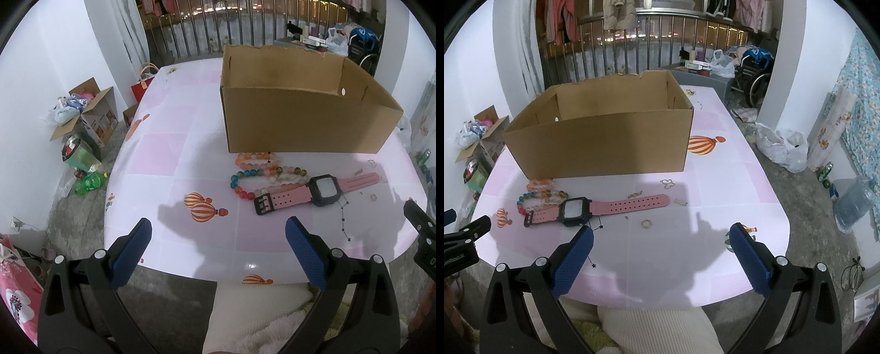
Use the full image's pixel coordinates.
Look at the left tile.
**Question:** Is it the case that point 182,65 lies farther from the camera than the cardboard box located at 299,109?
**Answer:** yep

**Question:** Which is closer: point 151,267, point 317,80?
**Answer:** point 151,267

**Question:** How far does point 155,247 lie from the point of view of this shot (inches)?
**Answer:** 7.6

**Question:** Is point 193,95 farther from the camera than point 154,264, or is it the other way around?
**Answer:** point 193,95

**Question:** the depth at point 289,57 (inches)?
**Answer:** 11.0

